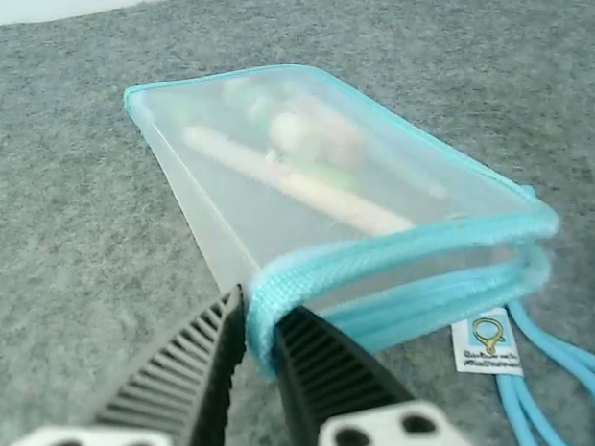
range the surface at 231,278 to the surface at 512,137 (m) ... 0.19
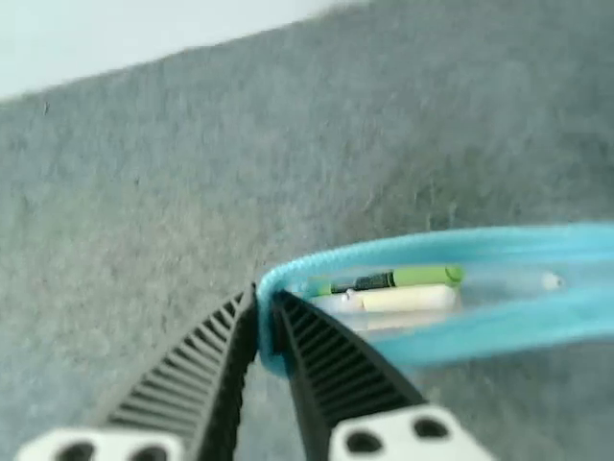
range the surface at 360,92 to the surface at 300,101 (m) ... 0.05
